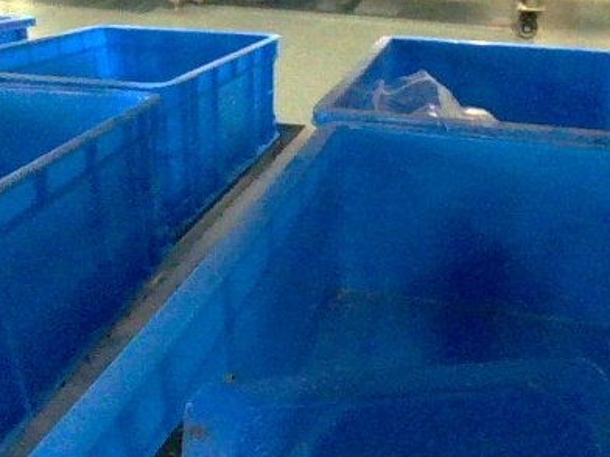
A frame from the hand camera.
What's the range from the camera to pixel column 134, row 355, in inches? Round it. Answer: 9
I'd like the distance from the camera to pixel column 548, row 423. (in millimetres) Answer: 65
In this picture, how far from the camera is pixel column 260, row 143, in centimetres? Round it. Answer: 97
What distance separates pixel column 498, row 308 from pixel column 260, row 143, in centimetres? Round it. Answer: 52
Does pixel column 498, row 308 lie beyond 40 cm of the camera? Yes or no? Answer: Yes.
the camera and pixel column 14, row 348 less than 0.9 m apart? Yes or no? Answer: Yes.
